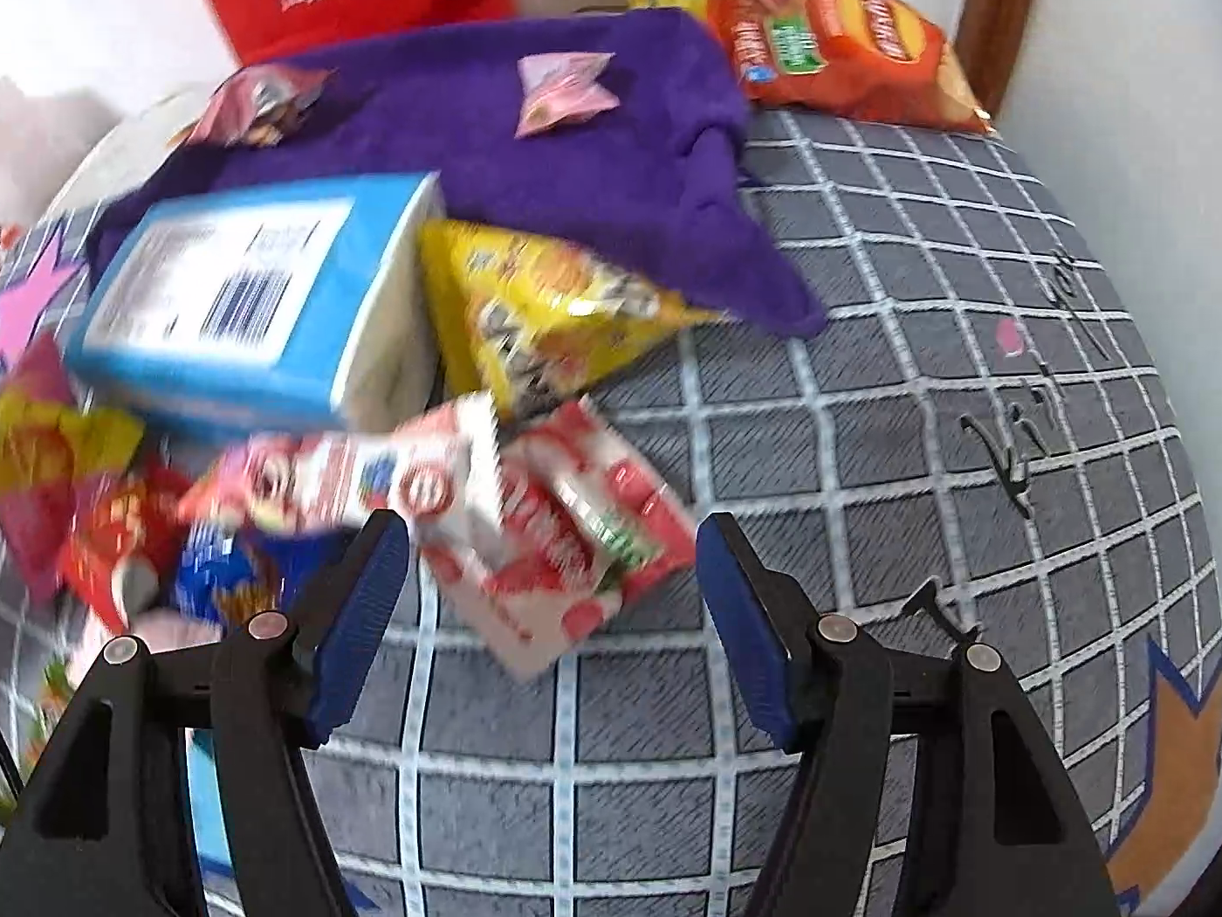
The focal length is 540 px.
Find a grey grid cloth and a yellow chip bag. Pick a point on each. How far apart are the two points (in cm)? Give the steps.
Grey grid cloth: pixel (617, 787), depth ≈ 11.4 cm
Yellow chip bag: pixel (534, 318), depth ≈ 15.2 cm
Gap in the image plane ≈ 13.0 cm
Depth gap = 15.2 − 11.4 = 3.8 cm
Straight-line distance = √(gap in the image plane² + depth gap²) = √(13.0² + 3.8²) = 13.5 cm
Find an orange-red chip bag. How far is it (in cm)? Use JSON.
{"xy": [849, 53], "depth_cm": 24.6}
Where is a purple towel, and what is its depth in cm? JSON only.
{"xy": [636, 183], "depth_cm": 24.0}
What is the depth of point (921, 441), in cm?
15.8
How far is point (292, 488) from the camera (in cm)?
13.8
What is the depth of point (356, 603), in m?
0.079
